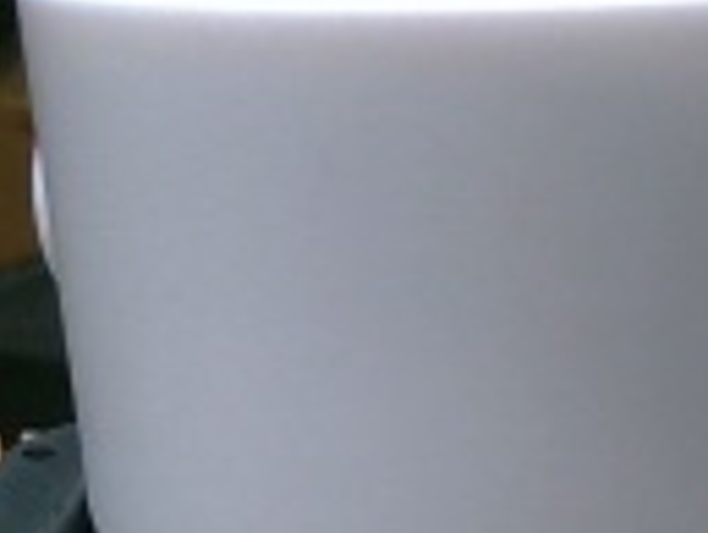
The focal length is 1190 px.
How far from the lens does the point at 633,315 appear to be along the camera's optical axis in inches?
1.96

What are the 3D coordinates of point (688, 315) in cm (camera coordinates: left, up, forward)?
(-1.4, -0.2, 5.0)

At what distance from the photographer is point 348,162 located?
50mm

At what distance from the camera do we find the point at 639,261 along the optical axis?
0.160 feet

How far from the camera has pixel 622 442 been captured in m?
0.052

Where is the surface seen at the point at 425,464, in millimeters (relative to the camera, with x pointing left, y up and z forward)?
(-3, -9, 54)

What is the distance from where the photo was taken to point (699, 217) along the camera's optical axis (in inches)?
1.90

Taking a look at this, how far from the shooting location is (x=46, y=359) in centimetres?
20.2

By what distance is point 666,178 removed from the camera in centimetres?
4.8

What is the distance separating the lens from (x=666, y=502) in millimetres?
53

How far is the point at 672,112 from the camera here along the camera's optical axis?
1.85 inches

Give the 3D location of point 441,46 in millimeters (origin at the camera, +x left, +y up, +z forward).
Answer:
(-3, 8, 47)
